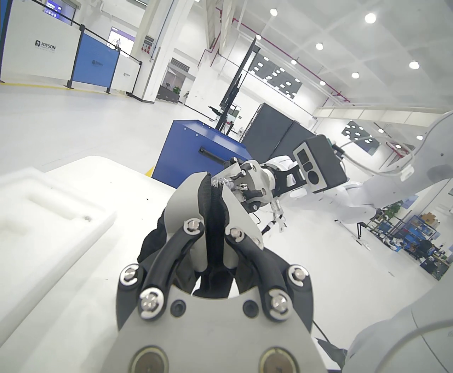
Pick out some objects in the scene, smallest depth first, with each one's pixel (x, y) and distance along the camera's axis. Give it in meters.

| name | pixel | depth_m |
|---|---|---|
| black display screen | [302, 155] | 0.219 |
| blue storage rack | [190, 147] | 0.651 |
| blue partition panel | [96, 62] | 3.517 |
| dark gray partition panel | [270, 134] | 3.891 |
| white partition panel | [126, 72] | 4.670 |

